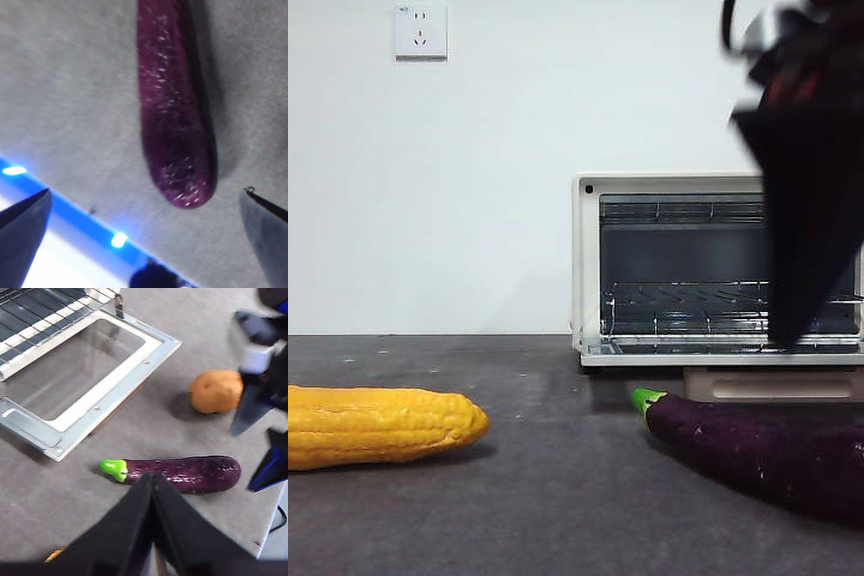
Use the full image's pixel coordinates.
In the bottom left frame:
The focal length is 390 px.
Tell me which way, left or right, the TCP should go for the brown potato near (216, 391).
Right

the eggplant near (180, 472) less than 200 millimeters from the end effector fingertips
No

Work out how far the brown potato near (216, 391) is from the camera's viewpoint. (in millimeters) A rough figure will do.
539 millimeters

